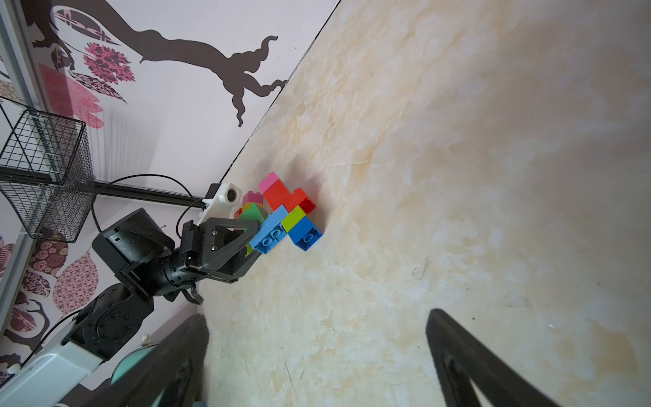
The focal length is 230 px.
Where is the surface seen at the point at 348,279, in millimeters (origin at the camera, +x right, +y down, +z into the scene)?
(35, 89, 257)

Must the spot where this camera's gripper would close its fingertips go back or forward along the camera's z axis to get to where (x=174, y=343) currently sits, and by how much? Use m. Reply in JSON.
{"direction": "back", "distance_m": 0.018}

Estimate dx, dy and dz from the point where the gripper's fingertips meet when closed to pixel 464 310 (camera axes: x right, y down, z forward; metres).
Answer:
(0.105, 0.027, 0.069)

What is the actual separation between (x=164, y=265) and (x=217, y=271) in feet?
0.290

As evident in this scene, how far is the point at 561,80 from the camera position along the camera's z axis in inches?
5.59

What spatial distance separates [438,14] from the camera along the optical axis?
218 millimetres

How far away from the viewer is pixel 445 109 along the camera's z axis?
0.199 metres

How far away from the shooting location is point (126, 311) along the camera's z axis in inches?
12.40

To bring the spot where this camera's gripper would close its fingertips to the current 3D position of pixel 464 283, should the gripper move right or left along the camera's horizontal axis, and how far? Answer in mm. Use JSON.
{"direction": "right", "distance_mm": 107}

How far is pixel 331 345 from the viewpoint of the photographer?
0.260 meters

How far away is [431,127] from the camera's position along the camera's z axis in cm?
20.7

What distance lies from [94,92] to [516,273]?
0.767 metres

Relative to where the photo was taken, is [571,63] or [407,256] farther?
[407,256]

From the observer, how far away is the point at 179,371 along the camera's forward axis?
0.080m

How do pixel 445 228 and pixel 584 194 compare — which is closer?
pixel 584 194

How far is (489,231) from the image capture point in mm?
159

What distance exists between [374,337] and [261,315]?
0.252 meters

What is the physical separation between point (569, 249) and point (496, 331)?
6.3 centimetres

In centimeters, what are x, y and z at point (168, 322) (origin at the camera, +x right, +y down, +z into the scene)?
(-49.0, 38.9, 75.0)

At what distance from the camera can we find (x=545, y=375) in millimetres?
128

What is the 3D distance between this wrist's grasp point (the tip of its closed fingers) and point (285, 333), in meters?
0.283

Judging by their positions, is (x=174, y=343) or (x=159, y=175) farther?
(x=159, y=175)

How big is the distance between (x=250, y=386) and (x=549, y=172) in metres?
0.486

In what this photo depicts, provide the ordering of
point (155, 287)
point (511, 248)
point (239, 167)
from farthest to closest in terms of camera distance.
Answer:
point (239, 167) → point (155, 287) → point (511, 248)

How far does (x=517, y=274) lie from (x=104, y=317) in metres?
0.451

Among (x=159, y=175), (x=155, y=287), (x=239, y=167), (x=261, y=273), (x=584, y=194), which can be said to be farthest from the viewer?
(x=159, y=175)

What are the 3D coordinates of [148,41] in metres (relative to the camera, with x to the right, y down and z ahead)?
(-0.324, -0.275, 0.435)
